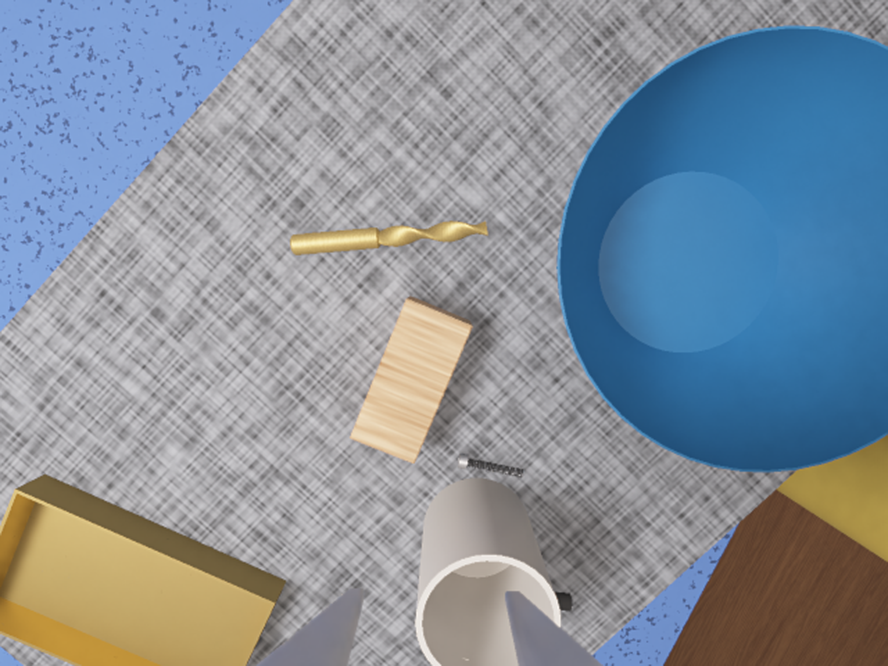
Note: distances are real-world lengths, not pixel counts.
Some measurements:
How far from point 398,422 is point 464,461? 6 cm
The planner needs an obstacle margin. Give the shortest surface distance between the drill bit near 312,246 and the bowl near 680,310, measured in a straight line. 5 cm
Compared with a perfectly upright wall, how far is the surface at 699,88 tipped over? 25 degrees
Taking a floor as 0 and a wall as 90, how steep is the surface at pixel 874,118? 66 degrees
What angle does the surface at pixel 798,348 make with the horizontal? 58 degrees
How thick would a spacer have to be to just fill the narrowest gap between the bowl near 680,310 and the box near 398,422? 5 cm
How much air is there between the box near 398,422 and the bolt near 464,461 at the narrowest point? 3 cm
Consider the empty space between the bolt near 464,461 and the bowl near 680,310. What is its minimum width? 9 cm
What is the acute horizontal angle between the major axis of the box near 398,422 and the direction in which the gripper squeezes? 69 degrees
